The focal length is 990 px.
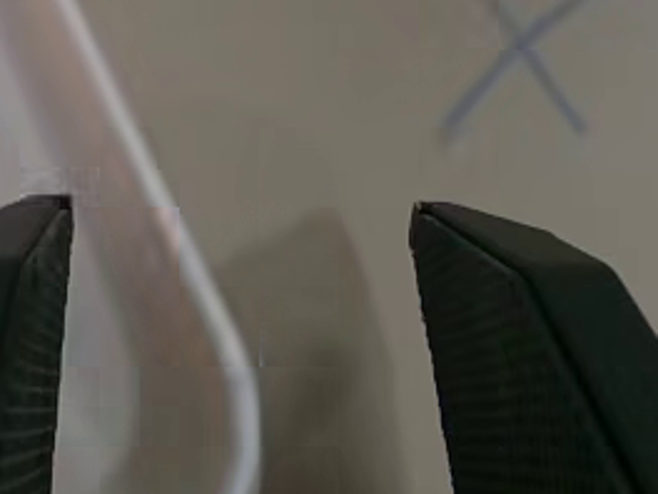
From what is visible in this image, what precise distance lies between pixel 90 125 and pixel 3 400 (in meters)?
0.062

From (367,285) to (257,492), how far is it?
27 mm

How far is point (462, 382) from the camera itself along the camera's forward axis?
0.091 meters

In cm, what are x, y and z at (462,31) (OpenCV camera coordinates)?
(1.8, -3.0, 13.7)

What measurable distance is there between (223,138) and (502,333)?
5.4cm

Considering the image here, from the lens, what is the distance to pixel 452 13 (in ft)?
0.452

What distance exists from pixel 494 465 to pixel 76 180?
6.3 centimetres

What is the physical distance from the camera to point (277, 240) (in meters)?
0.118

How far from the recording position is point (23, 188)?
0.394 ft

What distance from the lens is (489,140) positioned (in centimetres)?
13.0

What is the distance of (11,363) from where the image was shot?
0.068m

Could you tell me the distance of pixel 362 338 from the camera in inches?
4.46

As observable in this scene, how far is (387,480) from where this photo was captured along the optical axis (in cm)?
10.7

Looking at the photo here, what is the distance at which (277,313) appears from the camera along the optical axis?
0.113 meters

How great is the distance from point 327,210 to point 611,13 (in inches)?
2.08

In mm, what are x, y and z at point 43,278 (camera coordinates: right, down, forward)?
(-24, 3, 81)

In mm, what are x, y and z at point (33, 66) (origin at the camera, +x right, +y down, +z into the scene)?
(-40, -24, 128)
